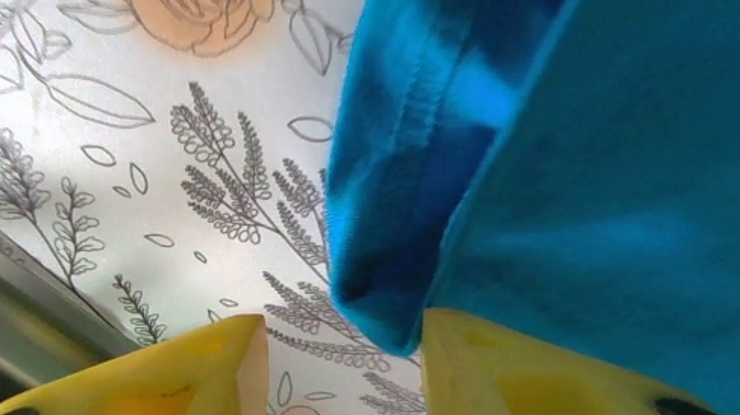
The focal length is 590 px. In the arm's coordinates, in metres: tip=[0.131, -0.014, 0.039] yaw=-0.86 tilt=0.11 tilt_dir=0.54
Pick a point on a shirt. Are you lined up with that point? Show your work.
Shirt: at (602, 64)
Where the gripper would land: (342, 279)
Offset right in the image ≈ 0.043 m
Offset up in the image ≈ 0.039 m
Image right, in the arm's axes = (cos(yaw), sin(yaw)) = (cos(-0.86), sin(-0.86)) = (0.652, -0.758)
Image up, in the arm's axes = (-sin(yaw), cos(yaw)) = (0.758, 0.652)
Move = offset right × image right + offset up × image up = 0.043 × (0.652, -0.758) + 0.039 × (0.758, 0.652) = (0.058, -0.007) m
Target = tip + move = (0.131, -0.014) + (0.058, -0.007) = (0.189, -0.021) m
Length of the move = √(0.058² + (-0.007)²) = 0.058 m
Lined up (within 0.02 m)? 0.058 ≥ 0.02, so no
